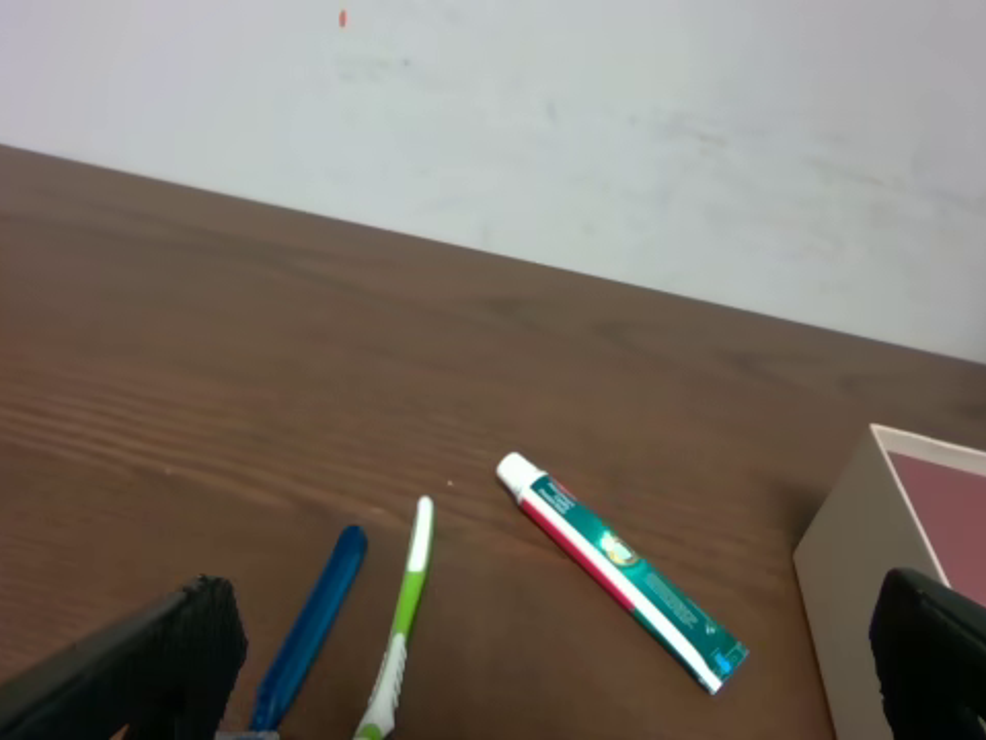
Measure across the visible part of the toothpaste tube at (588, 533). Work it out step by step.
Real size ≈ 14.4 cm
Edges: (508, 455), (730, 672)
Size in pixels = √((730 − 508)² + (672 − 455)²) = 310 px
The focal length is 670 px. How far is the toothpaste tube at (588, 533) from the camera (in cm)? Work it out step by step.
Depth = focal length × real size / size in pixels = 670 × 14.4 / 310 = 31.1 cm
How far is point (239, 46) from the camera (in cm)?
53.5
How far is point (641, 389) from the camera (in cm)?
46.8
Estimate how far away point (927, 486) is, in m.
0.316
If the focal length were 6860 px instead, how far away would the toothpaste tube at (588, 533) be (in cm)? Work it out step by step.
Depth = focal length × real size / size in pixels = 6860 × 14.4 / 310 = 318.7 cm
